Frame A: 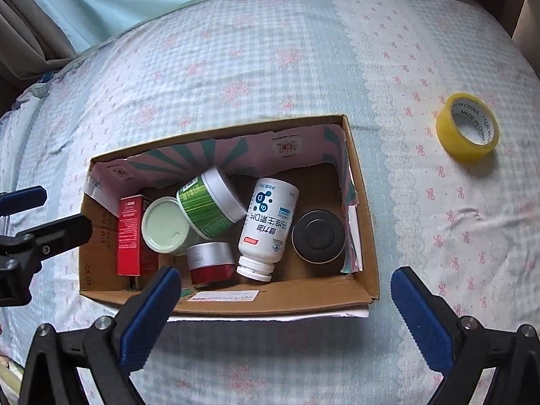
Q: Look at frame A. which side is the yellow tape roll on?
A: Right
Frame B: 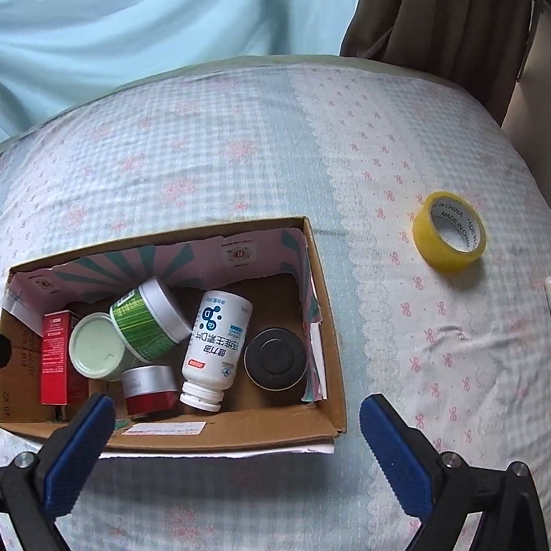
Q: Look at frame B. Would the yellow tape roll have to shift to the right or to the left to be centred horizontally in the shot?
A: Left
